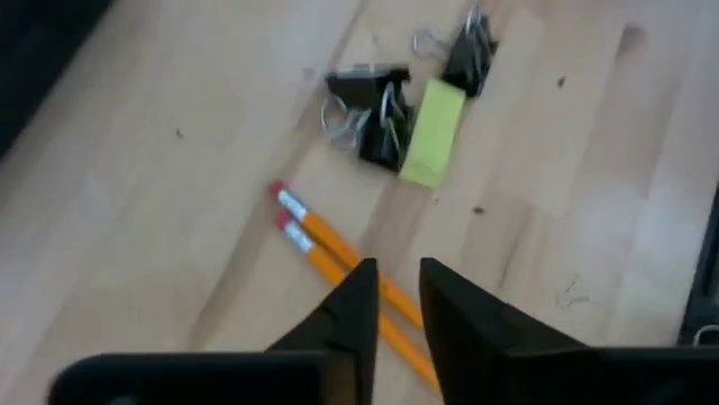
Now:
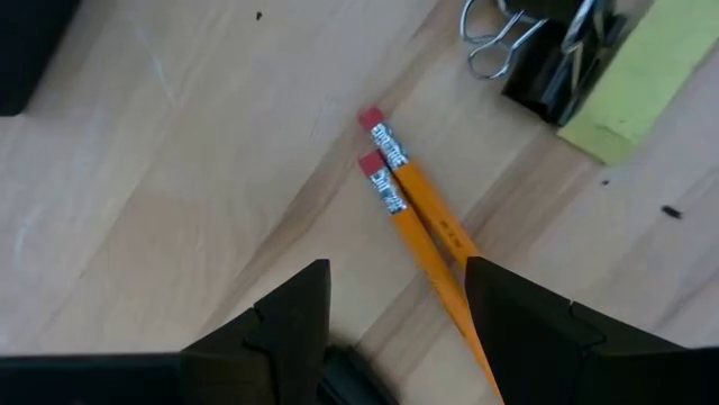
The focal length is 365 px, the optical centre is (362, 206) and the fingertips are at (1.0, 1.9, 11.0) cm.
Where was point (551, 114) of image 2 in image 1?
[390, 164]
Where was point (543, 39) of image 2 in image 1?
[372, 123]
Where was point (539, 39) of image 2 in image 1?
[371, 123]
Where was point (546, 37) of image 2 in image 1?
[373, 121]
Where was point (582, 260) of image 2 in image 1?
[441, 254]
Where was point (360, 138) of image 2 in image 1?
[271, 205]
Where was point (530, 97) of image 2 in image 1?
[375, 156]
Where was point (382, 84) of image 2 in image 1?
[278, 168]
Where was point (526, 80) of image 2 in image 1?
[370, 148]
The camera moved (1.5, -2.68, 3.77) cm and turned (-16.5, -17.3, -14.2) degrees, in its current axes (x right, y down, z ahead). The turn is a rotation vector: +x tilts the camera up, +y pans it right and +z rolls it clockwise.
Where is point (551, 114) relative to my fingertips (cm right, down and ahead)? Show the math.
Match in image 1: (390, 164)
Lens distortion: small
With the camera's turn undone = (390, 164) rotated by (16.5, 17.3, 14.2) degrees = (540, 68)
Parallax in y = 68 - 114 = -46 px
Pixels from centre = 68 - 206 = -138 px
Depth = (focal length * move down - pixels from centre * move ahead) / parallax = (365 * (-2.68) - (-138) * 3.77) / (-46) = (-978.2 - (-520.26)) / (-46) = -457.94 / (-46) = 10.0 cm
Right of the camera = (x - centre x) * depth / focal length = (551 - 362) * 10.0 / 365 = 5.2 cm
Down from the camera = (y - centre y) * depth / focal length = (114 - 206) * 10.0 / 365 = -2.5 cm
From the fingertips = (right, down, depth) - fingertips = (5.2, -2.5, 10.0) - (1.0, 1.9, 11.0) = (4.2, -4.4, -1.0) cm
Between the fingers? no
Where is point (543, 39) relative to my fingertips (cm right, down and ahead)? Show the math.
Match in image 1: (372, 123)
Lens distortion: small
With the camera's turn undone = (372, 123) rotated by (16.5, 17.3, 14.2) degrees = (534, 12)
Parallax in y = 12 - 39 = -27 px
Pixels from centre = 12 - 206 = -194 px
Depth = (focal length * move down - pixels from centre * move ahead) / parallax = (365 * (-2.68) - (-194) * 3.77) / (-27) = (-978.2 - (-731.38)) / (-27) = -246.82 / (-27) = 9.1 cm
Right of the camera = (x - centre x) * depth / focal length = (543 - 362) * 9.1 / 365 = 4.5 cm
Down from the camera = (y - centre y) * depth / focal length = (39 - 206) * 9.1 / 365 = -4.2 cm
From the fingertips = (right, down, depth) - fingertips = (4.5, -4.2, 9.1) - (1.0, 1.9, 11.0) = (3.5, -6.1, -1.9) cm
Between the fingers? no
